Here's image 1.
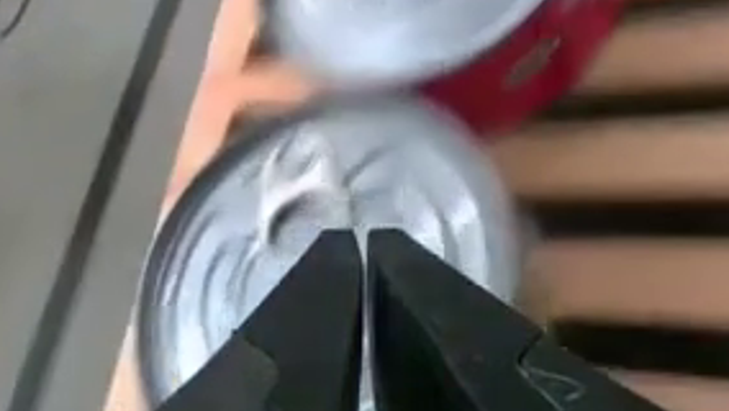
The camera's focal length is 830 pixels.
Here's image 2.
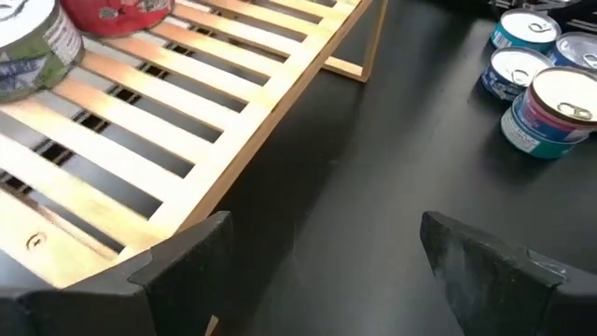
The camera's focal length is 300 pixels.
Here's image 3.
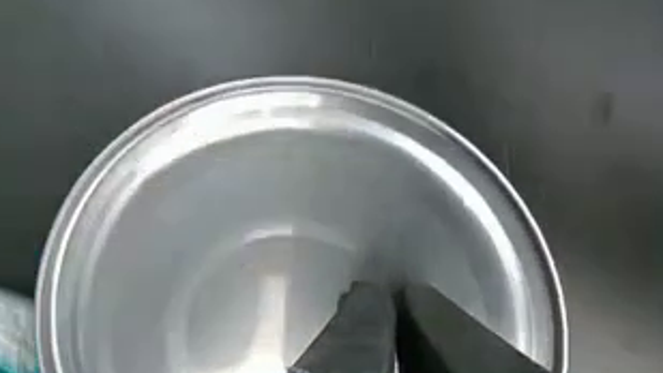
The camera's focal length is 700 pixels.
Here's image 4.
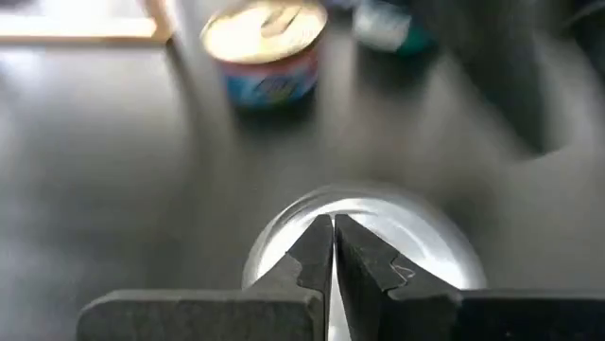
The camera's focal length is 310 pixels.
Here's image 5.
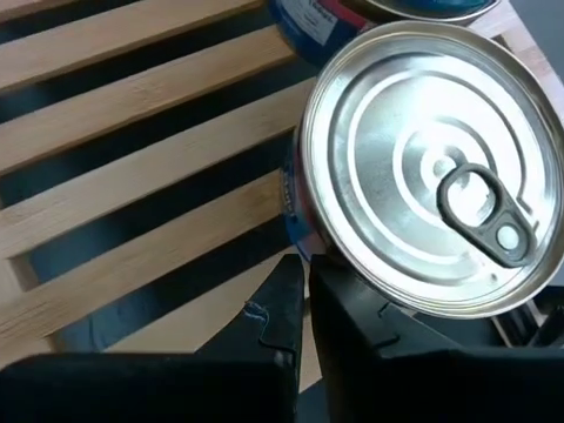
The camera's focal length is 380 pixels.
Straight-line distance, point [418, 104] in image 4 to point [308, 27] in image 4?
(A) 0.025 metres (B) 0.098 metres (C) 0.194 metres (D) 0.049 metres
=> (B)
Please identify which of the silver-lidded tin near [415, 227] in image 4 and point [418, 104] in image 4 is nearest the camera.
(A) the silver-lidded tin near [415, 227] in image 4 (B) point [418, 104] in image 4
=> (A)
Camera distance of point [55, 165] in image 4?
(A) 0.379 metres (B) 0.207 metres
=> (B)
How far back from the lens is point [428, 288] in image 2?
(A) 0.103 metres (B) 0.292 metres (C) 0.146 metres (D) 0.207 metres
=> (B)
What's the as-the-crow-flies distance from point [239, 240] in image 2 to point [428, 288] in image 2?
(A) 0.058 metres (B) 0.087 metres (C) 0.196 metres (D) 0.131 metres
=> (C)
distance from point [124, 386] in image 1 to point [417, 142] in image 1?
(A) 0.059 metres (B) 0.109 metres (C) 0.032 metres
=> (B)
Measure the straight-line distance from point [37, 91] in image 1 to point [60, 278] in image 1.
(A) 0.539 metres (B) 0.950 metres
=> (A)
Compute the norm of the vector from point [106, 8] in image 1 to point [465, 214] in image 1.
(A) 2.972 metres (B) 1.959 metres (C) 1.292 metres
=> (B)
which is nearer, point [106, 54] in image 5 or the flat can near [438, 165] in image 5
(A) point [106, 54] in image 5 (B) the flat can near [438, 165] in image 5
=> (B)
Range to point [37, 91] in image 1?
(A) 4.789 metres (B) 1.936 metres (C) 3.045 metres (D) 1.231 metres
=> (B)
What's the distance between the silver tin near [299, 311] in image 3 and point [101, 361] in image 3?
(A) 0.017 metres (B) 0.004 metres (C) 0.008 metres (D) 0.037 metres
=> (D)
